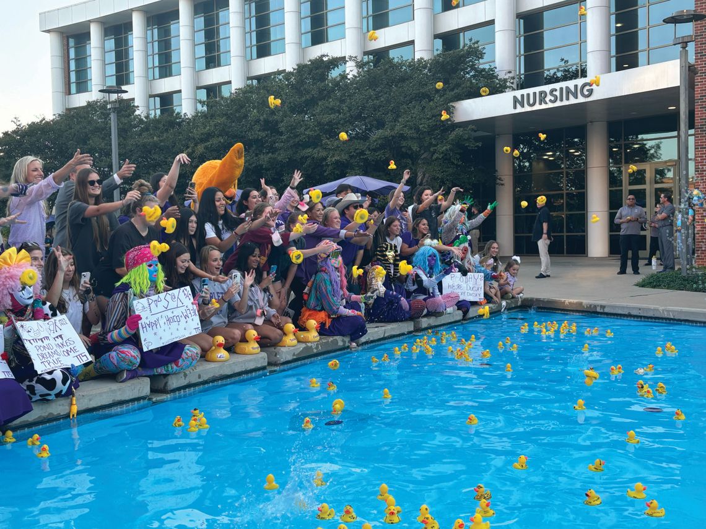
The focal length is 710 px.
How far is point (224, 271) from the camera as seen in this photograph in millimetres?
8586

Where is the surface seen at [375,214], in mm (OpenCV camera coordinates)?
(317, -704, 9977)

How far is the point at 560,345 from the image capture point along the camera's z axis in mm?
9383

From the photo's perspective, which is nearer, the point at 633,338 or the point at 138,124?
the point at 633,338

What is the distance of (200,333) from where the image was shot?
770cm

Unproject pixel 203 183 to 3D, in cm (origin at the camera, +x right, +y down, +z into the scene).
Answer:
(-213, -115, 1011)

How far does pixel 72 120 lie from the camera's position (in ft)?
109

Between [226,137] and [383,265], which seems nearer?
[383,265]

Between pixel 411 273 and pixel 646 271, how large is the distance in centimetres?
931

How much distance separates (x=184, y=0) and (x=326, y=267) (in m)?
32.6

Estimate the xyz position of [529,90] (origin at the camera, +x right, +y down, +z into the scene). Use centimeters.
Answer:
(553, -548, 2231)

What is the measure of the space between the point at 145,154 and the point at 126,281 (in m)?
26.2

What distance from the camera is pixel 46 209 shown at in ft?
26.8

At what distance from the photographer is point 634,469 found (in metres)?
4.77

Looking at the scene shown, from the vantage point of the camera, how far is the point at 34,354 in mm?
5637

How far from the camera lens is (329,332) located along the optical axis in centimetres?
911

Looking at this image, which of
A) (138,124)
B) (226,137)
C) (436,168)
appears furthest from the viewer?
(138,124)

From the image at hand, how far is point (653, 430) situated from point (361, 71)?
22864 mm

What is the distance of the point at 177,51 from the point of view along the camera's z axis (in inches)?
1543

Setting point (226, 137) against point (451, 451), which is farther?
point (226, 137)

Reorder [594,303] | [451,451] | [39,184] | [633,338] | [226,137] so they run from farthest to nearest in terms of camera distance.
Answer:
1. [226,137]
2. [594,303]
3. [633,338]
4. [39,184]
5. [451,451]

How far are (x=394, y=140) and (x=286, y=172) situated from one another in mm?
4410

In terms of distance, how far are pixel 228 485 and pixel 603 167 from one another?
22575 mm
